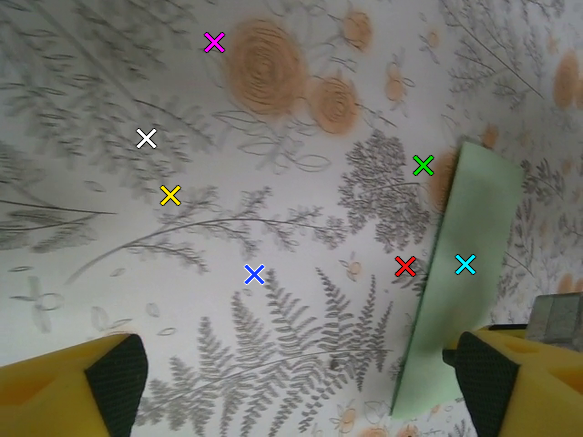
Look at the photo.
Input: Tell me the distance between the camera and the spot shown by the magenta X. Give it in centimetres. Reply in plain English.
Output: Its depth is about 14.1cm.
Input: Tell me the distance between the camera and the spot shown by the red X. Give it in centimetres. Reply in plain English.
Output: It's 22.9cm away.
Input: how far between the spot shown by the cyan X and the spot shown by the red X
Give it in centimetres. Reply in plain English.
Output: Around 6.8cm, point to point.
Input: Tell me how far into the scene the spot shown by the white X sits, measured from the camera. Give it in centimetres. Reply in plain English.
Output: Roughly 13.4cm from the viewpoint.
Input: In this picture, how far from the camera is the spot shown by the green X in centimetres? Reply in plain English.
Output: It's 22.1cm away.
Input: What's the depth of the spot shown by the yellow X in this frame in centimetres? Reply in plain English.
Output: 14.2cm from the camera.
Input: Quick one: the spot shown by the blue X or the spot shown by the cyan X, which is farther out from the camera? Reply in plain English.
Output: The spot shown by the cyan X, it's more distant.
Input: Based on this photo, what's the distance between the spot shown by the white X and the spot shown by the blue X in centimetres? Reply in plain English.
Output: It comes to 7.7cm.
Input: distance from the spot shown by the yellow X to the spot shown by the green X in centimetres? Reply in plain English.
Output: Just about 15.4cm.
